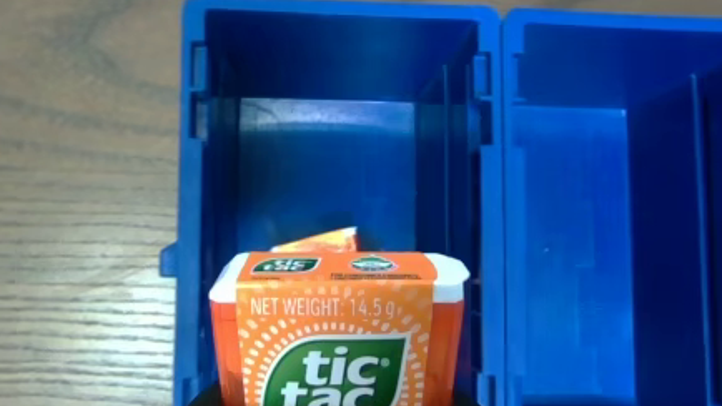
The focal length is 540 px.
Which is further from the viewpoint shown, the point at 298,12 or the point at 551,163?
the point at 551,163

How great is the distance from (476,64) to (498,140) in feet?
0.084

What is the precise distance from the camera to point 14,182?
22.7 cm

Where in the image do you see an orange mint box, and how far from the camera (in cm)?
[338, 376], 7.9 cm

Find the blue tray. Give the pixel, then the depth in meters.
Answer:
[496,44], 0.172 meters

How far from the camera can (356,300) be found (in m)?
0.078

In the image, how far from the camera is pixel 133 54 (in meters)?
0.241

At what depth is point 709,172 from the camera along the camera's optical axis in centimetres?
21.7

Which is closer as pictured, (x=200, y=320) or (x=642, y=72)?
(x=200, y=320)

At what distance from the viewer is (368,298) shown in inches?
3.09

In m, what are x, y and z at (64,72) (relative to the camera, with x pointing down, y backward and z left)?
(-0.059, -0.236, 0.134)

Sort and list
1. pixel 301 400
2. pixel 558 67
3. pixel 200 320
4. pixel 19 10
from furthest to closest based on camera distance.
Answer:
pixel 19 10, pixel 558 67, pixel 200 320, pixel 301 400

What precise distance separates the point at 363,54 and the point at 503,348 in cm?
11.2

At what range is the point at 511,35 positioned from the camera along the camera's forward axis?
17.3 cm

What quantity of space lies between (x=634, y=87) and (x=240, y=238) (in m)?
0.178

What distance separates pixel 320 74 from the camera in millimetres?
216

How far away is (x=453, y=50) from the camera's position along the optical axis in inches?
7.68

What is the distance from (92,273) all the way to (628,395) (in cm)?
24.6

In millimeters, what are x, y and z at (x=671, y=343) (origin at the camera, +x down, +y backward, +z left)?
(58, -229, -128)
